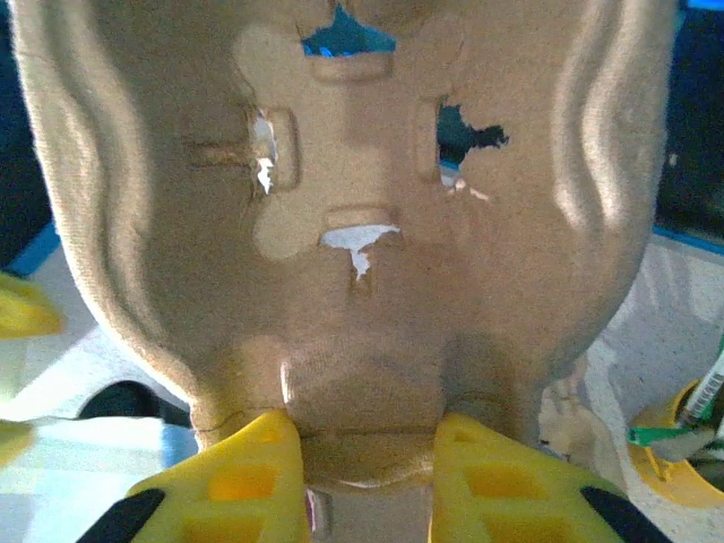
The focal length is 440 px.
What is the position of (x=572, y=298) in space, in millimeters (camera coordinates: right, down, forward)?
(40, 4, 85)

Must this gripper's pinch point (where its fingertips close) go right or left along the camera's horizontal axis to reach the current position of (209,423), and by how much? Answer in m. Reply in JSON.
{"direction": "left", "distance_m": 0.033}

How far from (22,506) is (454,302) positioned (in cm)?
33.2

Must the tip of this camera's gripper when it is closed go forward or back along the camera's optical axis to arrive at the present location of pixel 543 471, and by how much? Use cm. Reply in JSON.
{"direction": "back", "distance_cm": 2.6}

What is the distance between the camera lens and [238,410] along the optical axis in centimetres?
9.6

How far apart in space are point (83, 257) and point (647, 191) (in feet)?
0.337

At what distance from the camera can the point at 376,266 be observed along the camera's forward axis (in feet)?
0.342

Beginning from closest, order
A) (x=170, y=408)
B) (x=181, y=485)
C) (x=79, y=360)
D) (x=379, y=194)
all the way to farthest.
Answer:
(x=181, y=485) → (x=379, y=194) → (x=170, y=408) → (x=79, y=360)

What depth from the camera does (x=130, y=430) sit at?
0.255 metres

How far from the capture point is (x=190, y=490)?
6.3cm

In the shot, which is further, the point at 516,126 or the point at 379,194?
the point at 379,194

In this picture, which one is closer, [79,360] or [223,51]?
[223,51]

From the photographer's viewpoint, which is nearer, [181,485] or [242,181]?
[181,485]

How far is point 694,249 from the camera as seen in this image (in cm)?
49.5

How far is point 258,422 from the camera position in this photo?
8.6 centimetres

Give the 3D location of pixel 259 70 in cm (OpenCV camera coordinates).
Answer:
(-2.3, -4.6, 9.9)

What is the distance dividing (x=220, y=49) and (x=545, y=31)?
6.4 cm

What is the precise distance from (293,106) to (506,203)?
54 millimetres

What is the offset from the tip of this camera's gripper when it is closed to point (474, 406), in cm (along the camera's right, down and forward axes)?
(2.2, -0.7, 0.1)

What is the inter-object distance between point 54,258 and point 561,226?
812mm

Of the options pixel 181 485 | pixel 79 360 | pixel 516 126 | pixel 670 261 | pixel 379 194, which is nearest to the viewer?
pixel 181 485

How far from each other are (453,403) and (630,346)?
1.487 feet

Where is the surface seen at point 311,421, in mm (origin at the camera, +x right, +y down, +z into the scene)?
(-10, 29, 89)

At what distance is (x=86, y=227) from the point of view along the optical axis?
0.255ft

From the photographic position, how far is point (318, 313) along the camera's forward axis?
96mm

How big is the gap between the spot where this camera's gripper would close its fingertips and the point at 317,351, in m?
0.022

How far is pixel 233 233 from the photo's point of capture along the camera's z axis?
0.103m
